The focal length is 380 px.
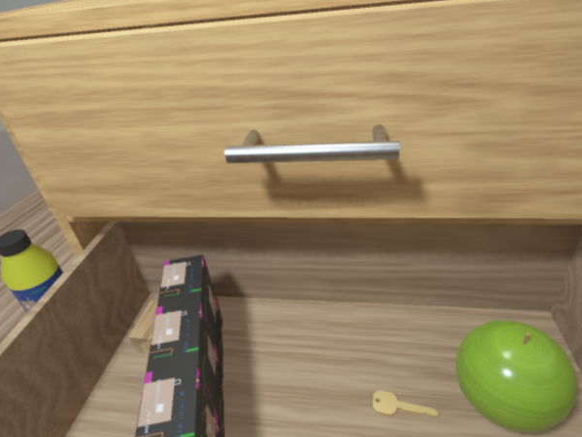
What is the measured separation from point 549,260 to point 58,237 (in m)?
0.661

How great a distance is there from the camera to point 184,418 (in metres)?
0.233

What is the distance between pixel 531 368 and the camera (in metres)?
0.262

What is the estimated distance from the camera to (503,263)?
35.8cm

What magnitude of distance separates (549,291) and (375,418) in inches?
8.29

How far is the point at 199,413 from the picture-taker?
0.243 meters

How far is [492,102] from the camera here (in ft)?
0.739

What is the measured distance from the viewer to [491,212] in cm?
26.8

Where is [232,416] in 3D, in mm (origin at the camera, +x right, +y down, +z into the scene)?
(-50, 170, 325)

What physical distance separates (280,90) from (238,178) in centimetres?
7.3

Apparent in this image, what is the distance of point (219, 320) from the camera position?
0.391 m

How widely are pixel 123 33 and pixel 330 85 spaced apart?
0.430 ft

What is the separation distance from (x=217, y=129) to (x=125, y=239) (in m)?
0.213

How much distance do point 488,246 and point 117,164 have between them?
326mm

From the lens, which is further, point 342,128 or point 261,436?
point 261,436

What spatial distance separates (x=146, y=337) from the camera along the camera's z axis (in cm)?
37.2

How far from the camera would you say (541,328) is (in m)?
0.368

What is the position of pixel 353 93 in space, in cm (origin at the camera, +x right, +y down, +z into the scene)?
(3.8, -7.7, 23.4)

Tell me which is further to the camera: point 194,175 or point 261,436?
point 261,436

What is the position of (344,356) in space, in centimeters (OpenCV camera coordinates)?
(5.1, 13.1, 36.4)

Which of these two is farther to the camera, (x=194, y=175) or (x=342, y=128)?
(x=194, y=175)
